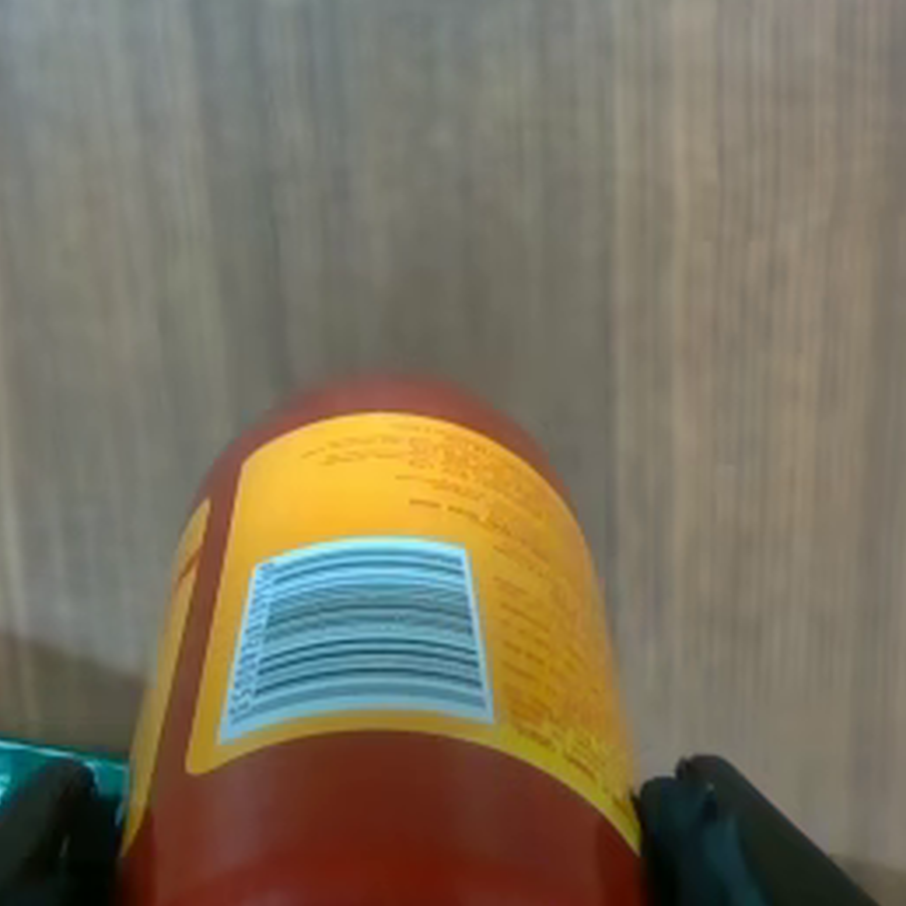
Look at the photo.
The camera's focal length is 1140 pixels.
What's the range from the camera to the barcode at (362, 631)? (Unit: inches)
~3.5in.
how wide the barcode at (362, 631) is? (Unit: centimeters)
~1.9cm.
